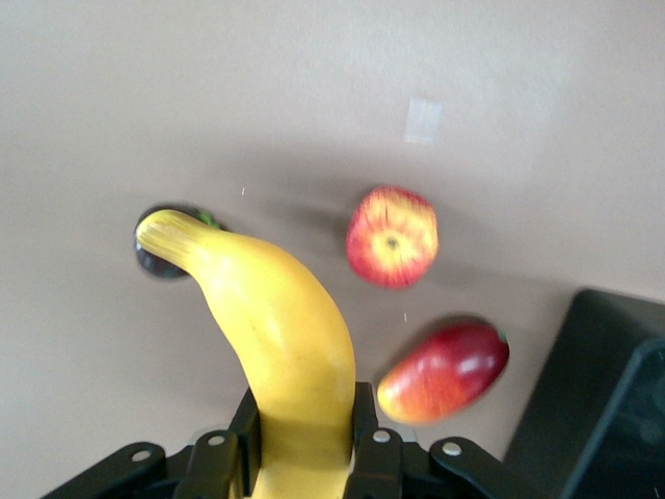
If the banana were knocked directly away from the apple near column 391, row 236, would it slide toward the right or left edge of the picture?
left
Suppose a robot labels objects in order along a horizontal pass, and the apple gets a later label than the banana. Did it start at the right or left?
left
To bring the camera into contact with one of the apple or the banana, which needs more travel?
the apple
With only the camera's flash as light, would the apple receive more flash light than the banana?
no
